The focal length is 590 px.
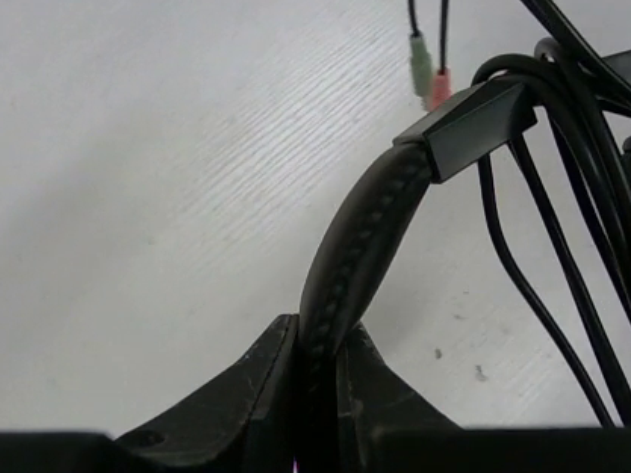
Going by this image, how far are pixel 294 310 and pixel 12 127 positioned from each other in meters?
0.177

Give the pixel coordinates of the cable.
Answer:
[589,207]

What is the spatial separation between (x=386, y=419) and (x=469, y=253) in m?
0.276

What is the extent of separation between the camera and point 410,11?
0.351 meters

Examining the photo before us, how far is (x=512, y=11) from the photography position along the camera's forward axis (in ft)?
1.182

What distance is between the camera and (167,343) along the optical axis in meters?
0.321

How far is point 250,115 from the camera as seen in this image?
0.337m

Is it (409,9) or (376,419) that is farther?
(409,9)

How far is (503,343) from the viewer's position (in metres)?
0.343

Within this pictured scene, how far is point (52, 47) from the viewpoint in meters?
0.328

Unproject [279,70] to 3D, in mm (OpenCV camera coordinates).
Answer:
(-20, -94, 341)

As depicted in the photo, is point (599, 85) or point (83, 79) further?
point (83, 79)

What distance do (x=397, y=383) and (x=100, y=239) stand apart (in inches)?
10.16

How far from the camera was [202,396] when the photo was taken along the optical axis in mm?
95

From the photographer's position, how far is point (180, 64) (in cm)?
33.5

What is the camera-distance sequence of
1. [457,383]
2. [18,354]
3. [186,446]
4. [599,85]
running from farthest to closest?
[457,383]
[18,354]
[599,85]
[186,446]

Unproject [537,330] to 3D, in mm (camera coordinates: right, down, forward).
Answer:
(134, 56, 346)

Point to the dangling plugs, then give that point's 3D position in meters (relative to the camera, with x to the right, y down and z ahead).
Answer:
(427, 73), at (0.066, -0.096, 0.351)

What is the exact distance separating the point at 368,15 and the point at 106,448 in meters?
0.344
